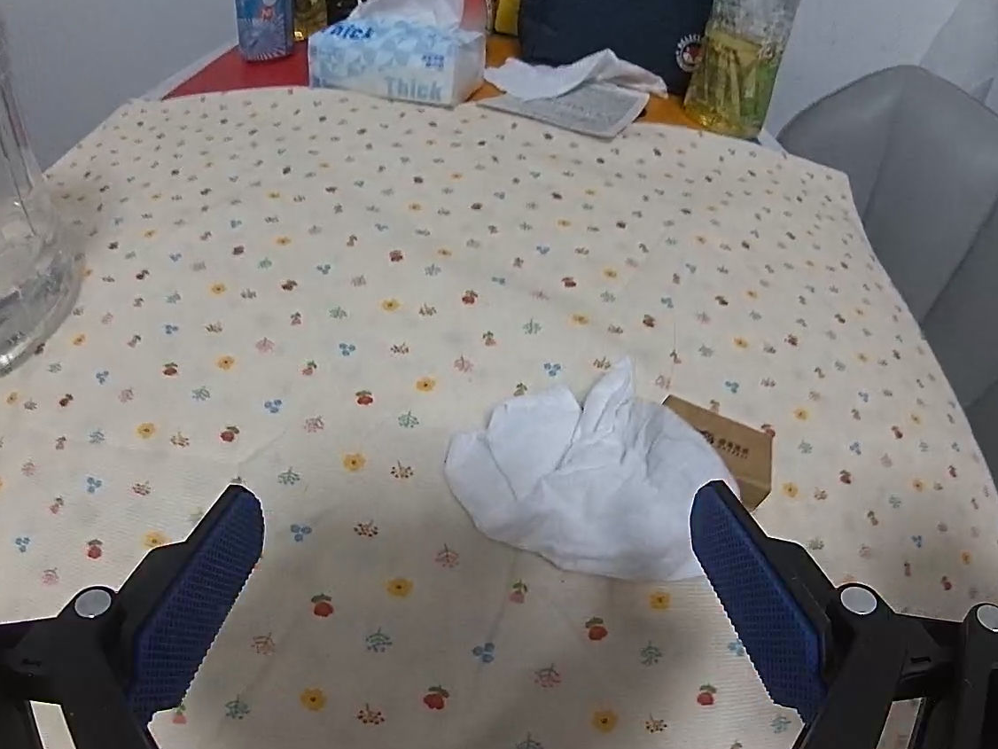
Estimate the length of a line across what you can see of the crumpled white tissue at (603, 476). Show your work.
Physical size ≈ 6.7 cm
Endpoints: (528, 551), (671, 410)
Size in pixels = √((671 - 528)² + (551 - 410)²) = 201 px
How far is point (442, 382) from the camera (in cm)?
22.4
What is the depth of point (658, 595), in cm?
16.4
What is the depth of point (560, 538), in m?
0.158
